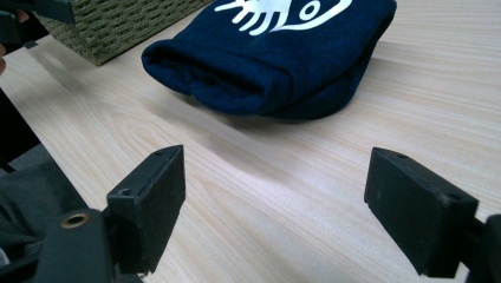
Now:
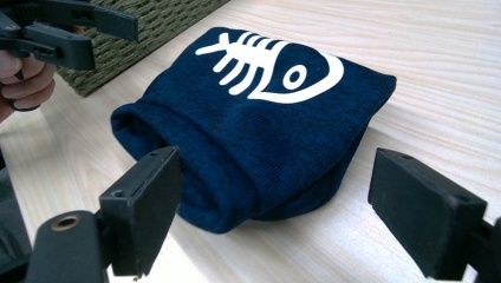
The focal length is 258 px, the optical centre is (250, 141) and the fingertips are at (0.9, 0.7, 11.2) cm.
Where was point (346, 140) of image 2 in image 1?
[361, 41]
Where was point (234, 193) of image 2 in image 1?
[273, 75]
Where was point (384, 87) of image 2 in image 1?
[389, 2]
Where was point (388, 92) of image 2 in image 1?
[392, 6]
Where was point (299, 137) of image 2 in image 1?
[319, 47]
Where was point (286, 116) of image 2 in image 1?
[306, 36]
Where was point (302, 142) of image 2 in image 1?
[322, 50]
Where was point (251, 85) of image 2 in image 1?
[269, 26]
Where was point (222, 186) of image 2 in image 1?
[261, 72]
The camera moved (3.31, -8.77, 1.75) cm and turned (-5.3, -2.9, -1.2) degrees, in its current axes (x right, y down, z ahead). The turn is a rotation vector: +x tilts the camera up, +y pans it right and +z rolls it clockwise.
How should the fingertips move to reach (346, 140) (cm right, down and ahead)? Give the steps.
Match in image 1: (361, 41)
Lens distortion: small
With the camera's turn undone = (361, 41) rotated by (5.3, 2.9, 1.2) degrees = (384, 12)
Parallax in y = 12 - 140 = -128 px
Pixels from centre = 12 - 141 = -129 px
Depth = (focal length × move down - pixels from centre × move ahead) / parallax = (258 × (-8.77) - (-129) × 1.75) / (-128) = (-2262.66 - (-225.75)) / (-128) = -2036.91 / (-128) = 15.9 cm
Right of the camera = (x - centre x) × depth / focal length = (346 - 250) × 15.9 / 258 = 5.9 cm
Down from the camera = (y - centre y) × depth / focal length = (140 - 141) × 15.9 / 258 = -0.1 cm
Offset = (right, down, depth) - fingertips = (5.9, -0.1, 15.9) - (0.9, 0.7, 11.2) = (5.0, -0.8, 4.7) cm
Between the fingers? no
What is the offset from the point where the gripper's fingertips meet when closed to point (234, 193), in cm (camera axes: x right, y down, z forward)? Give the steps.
Match in image 1: (273, 75)
Lens distortion: small
With the camera's turn undone = (273, 75) rotated by (5.3, 2.9, 1.2) degrees = (289, 49)
Parallax in y = 49 - 193 = -144 px
Pixels from centre = 49 - 141 = -92 px
Depth = (focal length × move down - pixels from centre × move ahead) / parallax = (258 × (-8.77) - (-92) × 1.75) / (-144) = (-2262.66 - (-161)) / (-144) = -2101.66 / (-144) = 14.6 cm
Right of the camera = (x - centre x) × depth / focal length = (234 - 250) × 14.6 / 258 = -0.9 cm
Down from the camera = (y - centre y) × depth / focal length = (193 - 141) × 14.6 / 258 = 2.9 cm
Offset = (right, down, depth) - fingertips = (-0.9, 2.9, 14.6) - (0.9, 0.7, 11.2) = (-1.8, 2.2, 3.4) cm
Between the fingers? no
